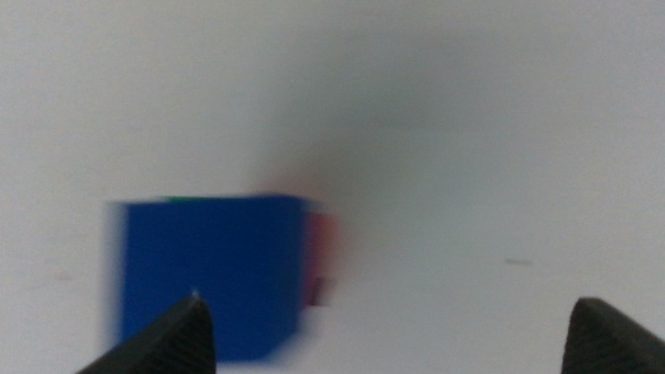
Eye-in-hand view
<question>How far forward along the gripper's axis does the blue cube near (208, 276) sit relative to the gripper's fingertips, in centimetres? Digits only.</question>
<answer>5.9</answer>
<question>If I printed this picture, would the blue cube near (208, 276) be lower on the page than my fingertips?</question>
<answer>no</answer>
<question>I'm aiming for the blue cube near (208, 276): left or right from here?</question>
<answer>left</answer>
